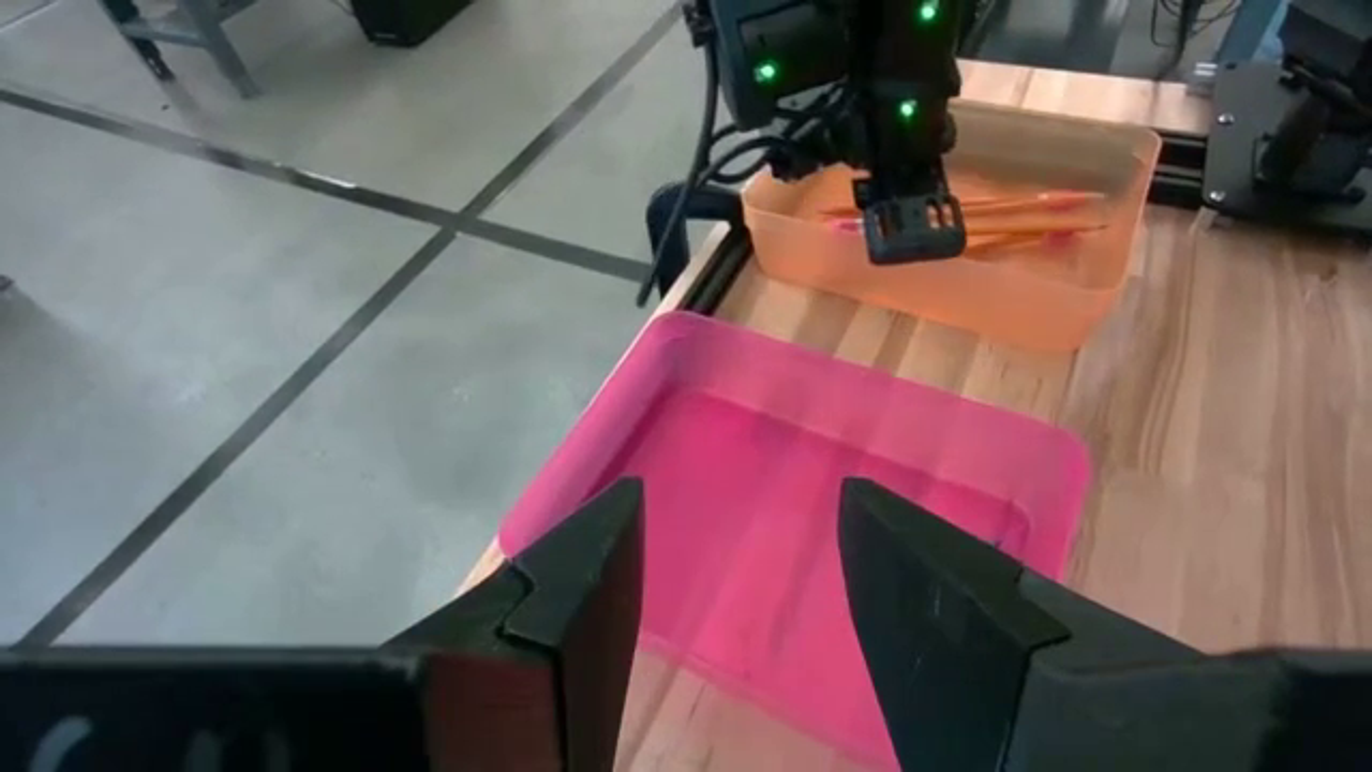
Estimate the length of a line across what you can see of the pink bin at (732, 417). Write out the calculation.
Real size ~ 19.2 cm
Opposite edges: (712, 680), (876, 371)
Size in the image = sqrt((876 - 712)**2 + (680 - 371)**2) = 350 px
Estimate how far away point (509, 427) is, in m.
1.70
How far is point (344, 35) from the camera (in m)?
3.37
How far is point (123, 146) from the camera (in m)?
2.93
